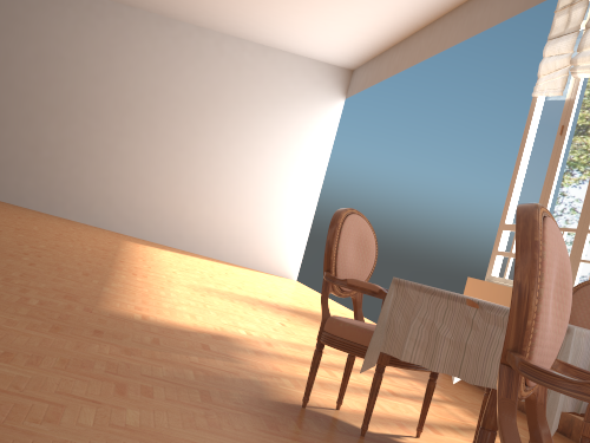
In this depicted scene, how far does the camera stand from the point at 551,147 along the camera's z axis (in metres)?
8.40

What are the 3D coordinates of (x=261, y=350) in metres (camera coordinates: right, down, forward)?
(-0.21, 0.80, 6.55)

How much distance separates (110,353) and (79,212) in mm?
14224

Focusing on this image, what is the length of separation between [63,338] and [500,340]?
6.58 ft

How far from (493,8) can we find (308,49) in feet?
23.7

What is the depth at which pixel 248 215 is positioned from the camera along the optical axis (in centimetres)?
1904

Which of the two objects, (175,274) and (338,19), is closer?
(175,274)

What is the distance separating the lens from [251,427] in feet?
12.9

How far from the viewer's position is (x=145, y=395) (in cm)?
398

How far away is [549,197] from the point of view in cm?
814

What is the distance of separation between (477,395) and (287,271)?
1176 cm

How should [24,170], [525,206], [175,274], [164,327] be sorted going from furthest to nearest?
[24,170] → [175,274] → [164,327] → [525,206]

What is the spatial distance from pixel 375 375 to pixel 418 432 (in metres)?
0.54

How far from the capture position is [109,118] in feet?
61.2

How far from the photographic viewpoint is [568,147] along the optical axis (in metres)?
8.06

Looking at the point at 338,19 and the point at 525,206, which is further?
the point at 338,19

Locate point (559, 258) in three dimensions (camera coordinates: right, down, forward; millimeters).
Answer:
(561, 77, 2264)

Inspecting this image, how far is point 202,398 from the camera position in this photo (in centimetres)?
425

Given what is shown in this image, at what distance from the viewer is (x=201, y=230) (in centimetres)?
1894

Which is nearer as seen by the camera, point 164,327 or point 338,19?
point 164,327

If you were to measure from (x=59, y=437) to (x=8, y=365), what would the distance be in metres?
0.91

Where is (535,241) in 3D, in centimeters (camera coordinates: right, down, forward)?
(48, 4, 212)

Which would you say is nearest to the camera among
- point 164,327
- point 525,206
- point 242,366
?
point 525,206
